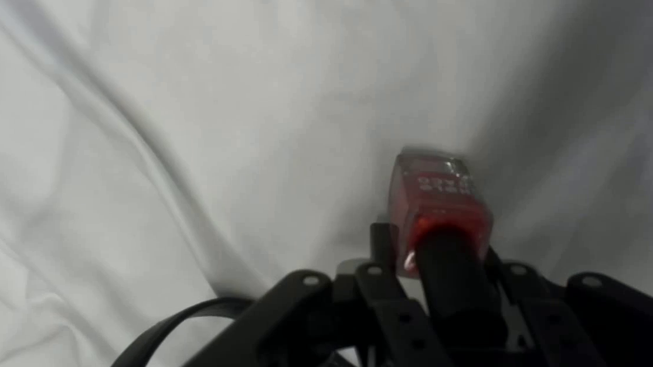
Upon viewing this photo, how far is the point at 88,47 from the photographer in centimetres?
20.8

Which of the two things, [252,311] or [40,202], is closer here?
[252,311]

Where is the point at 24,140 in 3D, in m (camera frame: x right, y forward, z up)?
(-0.154, 0.228, 0.022)

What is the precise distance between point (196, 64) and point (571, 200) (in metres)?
0.167

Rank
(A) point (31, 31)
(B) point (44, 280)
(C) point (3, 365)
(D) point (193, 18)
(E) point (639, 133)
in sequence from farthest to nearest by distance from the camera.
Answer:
1. (C) point (3, 365)
2. (B) point (44, 280)
3. (A) point (31, 31)
4. (D) point (193, 18)
5. (E) point (639, 133)

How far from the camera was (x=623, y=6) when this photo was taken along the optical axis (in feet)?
0.479

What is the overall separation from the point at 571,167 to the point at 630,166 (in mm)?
20

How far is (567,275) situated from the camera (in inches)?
6.65

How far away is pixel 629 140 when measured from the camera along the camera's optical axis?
154 millimetres

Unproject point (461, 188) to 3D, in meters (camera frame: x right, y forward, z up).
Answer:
(0.047, 0.147, -0.002)

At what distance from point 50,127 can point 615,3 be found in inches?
9.93

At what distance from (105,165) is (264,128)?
8.7 cm

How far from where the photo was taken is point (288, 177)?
0.194 m

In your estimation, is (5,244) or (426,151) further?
(5,244)

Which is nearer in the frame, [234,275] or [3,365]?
[234,275]

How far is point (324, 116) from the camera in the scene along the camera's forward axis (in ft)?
0.604

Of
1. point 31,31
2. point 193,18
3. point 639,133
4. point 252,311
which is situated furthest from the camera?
point 31,31

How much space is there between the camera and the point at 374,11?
0.170 meters

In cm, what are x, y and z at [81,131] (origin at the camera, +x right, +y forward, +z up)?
(-12.1, 21.8, 2.5)

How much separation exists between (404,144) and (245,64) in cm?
7.7

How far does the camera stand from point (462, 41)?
16.3 centimetres

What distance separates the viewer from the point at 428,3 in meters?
0.164

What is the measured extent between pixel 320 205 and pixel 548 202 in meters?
0.094
